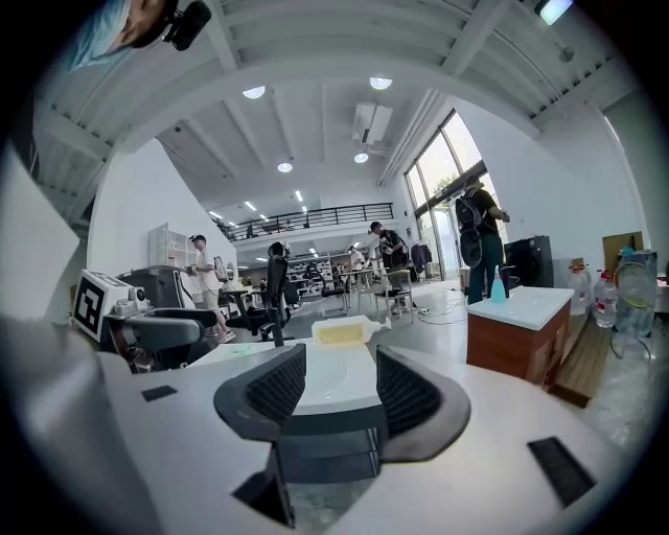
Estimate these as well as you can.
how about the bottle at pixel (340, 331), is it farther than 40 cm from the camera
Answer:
yes
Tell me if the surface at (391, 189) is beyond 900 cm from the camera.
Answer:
no
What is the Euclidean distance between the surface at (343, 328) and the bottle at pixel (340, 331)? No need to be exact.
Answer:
roughly 2 cm
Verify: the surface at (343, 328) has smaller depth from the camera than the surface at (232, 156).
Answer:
yes
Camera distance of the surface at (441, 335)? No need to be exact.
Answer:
roughly 135 cm
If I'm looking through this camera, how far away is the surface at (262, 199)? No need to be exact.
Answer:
roughly 628 cm
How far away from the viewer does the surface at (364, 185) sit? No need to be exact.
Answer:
roughly 662 cm
